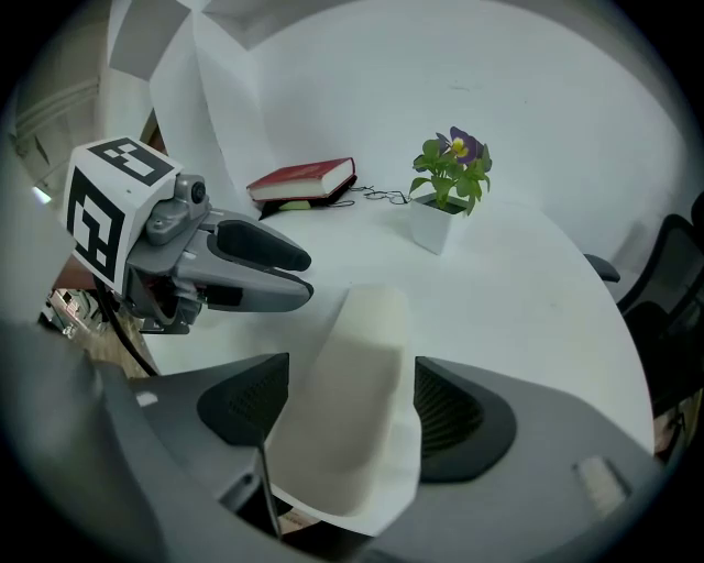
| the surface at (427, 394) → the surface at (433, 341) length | 83 mm |
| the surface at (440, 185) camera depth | 152 mm |
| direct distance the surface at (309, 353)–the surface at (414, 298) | 120 mm |
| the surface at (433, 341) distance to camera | 135 mm |
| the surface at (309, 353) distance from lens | 143 mm |
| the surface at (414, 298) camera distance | 171 mm |
